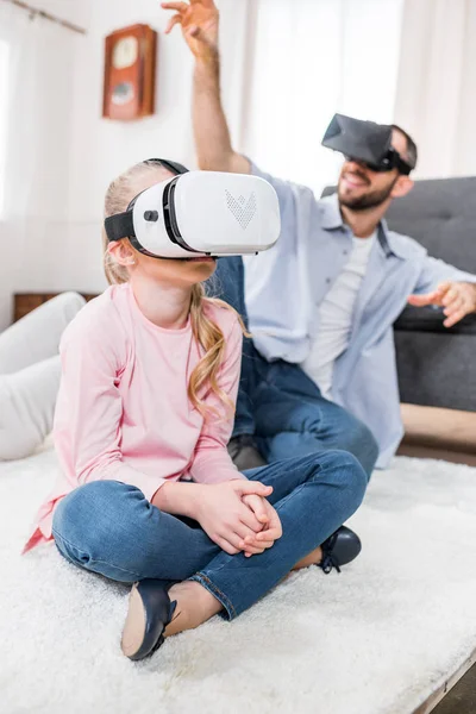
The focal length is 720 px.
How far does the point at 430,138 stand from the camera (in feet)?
8.62

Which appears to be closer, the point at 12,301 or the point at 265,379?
the point at 265,379

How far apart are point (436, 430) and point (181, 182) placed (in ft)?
5.48

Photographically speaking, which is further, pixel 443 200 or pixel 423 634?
pixel 443 200

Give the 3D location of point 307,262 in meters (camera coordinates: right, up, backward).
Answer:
(0.13, 0.18, -1.38)

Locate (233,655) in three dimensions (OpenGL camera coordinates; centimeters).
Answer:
(0, -27, -65)

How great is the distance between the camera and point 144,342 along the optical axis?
839 millimetres

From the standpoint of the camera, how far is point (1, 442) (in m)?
1.37

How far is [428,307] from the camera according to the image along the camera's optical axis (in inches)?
64.4

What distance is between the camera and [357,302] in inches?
57.8

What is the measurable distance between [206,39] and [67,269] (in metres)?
2.35

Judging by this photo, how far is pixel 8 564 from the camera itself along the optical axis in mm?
849

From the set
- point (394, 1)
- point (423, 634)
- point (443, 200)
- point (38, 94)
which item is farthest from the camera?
point (38, 94)

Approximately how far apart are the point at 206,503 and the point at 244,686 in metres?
0.19

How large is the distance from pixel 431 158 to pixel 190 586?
7.42ft

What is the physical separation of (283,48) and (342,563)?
8.00 ft

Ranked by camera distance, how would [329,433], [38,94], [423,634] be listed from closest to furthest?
1. [423,634]
2. [329,433]
3. [38,94]

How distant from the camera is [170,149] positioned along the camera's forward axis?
3.02 metres

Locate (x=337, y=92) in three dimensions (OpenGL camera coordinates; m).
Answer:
(0.38, 1.01, -2.73)

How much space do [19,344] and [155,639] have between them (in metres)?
1.22

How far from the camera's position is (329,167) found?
8.96 feet

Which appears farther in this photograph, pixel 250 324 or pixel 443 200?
pixel 443 200

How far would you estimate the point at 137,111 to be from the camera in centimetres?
304
